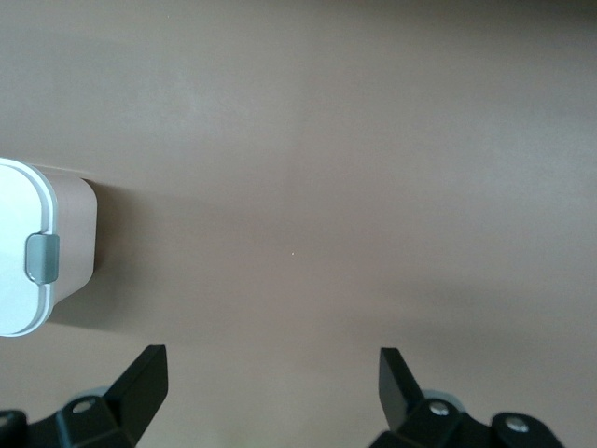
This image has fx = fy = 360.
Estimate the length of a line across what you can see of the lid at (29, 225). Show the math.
True size ≈ 22.1 cm
Endpoints: (29, 166), (29, 331)
Size in pixels = 331 - 166 = 165 px
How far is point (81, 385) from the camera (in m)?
0.65
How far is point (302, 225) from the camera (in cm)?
58.6
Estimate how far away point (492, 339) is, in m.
0.60
